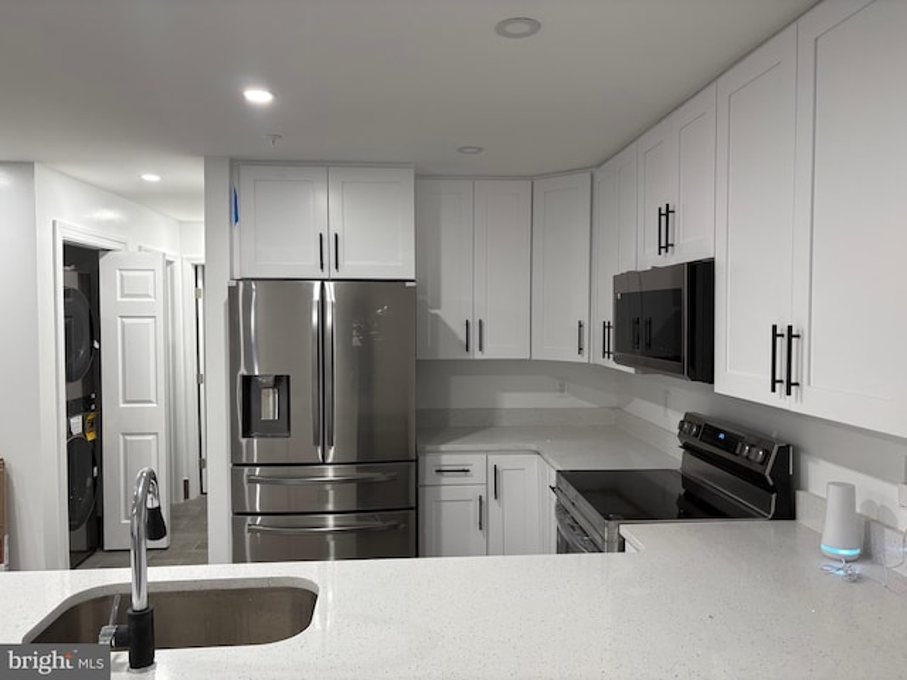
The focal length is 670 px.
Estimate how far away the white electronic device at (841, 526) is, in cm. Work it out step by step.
Opposite edges: (848, 483), (839, 559)
Real size ~ 20.3 cm
Size in pixels = sqrt((848 - 839)**2 + (559 - 483)**2) = 77 px
Distance from the camera = focal length * real size / size in pixels = 670 * 20.3 / 77 = 176.6 cm
